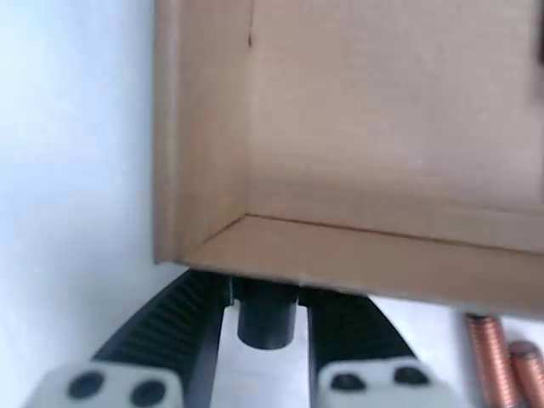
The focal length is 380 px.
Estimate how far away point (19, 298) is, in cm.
15.1
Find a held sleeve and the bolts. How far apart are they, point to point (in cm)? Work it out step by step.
Held sleeve: pixel (265, 321), depth: about 11.5 cm
Bolts: pixel (497, 358), depth: about 11.3 cm
Gap in the image plane: about 6.8 cm
Depth gap = 11.5 - 11.3 = 0.2 cm
Straight-line distance = sqrt(gap in the image plane^2 + depth gap^2) = sqrt(6.8^2 + 0.2^2) = 6.8 cm
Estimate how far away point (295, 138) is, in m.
0.116
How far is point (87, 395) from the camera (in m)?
0.071
